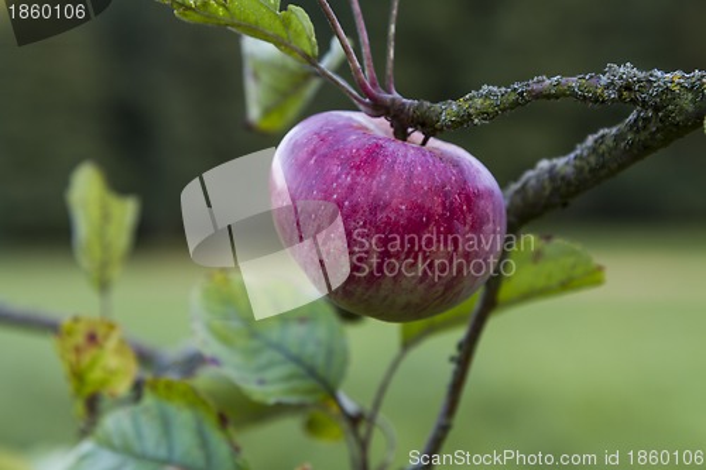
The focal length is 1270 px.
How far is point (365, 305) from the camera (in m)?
0.34
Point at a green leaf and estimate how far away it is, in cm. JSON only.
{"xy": [523, 282], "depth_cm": 45.0}
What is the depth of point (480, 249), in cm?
34.0
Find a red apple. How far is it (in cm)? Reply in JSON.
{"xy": [393, 213], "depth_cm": 32.7}
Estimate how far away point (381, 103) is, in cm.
33.8
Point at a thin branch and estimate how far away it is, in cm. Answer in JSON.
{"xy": [462, 367], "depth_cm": 41.0}
